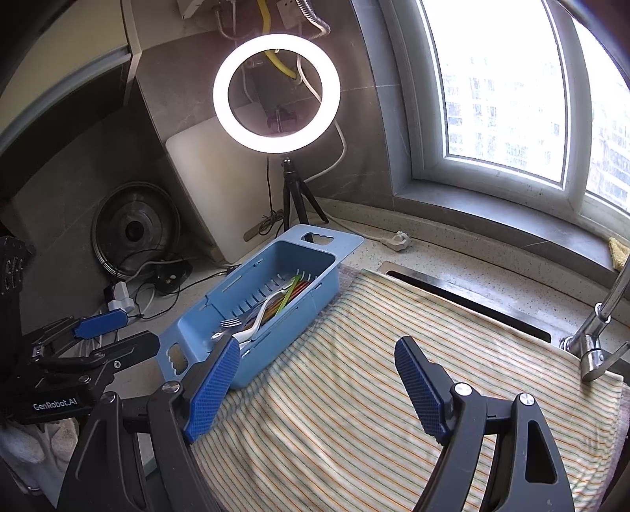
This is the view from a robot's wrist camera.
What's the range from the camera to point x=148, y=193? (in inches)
22.8 inches
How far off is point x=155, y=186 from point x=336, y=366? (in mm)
707 millimeters
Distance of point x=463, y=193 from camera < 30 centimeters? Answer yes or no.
No
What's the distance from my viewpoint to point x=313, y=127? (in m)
0.391 meters
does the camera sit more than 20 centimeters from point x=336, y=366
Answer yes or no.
Yes
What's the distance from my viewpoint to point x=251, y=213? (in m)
0.584 meters
